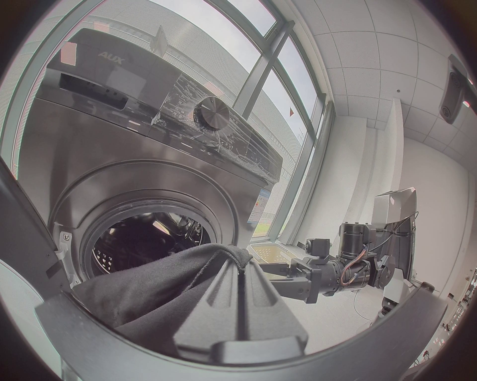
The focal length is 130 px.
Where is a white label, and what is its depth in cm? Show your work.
Position in the image: (262, 199)
Opposite edges: (252, 222), (266, 190)
Apparent size = √((266 - 252)² + (222 - 190)²) = 35 px
Physical size ≈ 11.1 cm
Depth = focal length × physical size / apparent size = 130 × 11.1 / 35 = 41.2 cm
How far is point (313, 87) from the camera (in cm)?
163.7
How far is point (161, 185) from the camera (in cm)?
19.8
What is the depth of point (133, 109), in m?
0.126
